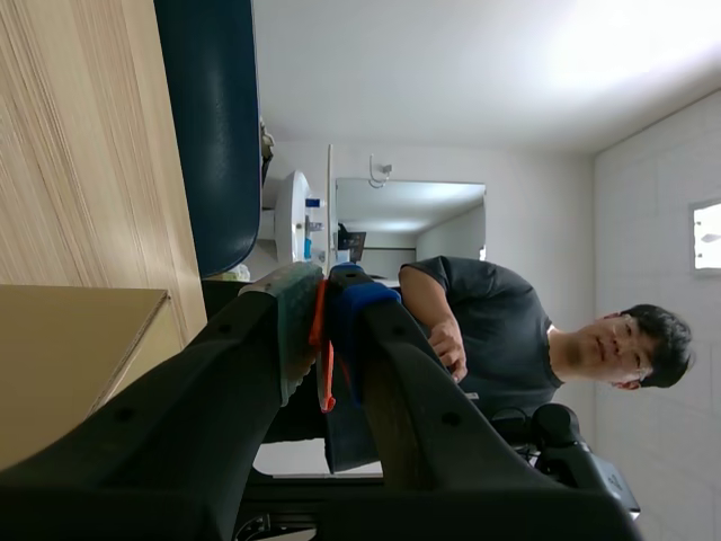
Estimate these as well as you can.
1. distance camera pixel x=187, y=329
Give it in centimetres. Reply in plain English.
Relative to the camera, pixel x=187, y=329 sits at a depth of 52.5 centimetres.
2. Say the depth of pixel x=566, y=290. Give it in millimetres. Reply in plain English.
In this image, the depth of pixel x=566, y=290 is roughly 2764 millimetres.
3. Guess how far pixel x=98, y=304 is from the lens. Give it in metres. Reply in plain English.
Pixel x=98, y=304 has a depth from the camera of 0.180 metres.
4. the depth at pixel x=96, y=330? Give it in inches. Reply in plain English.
The distance from the camera to pixel x=96, y=330 is 6.5 inches.
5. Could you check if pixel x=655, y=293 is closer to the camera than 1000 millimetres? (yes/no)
no
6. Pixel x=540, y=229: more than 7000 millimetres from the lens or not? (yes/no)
no
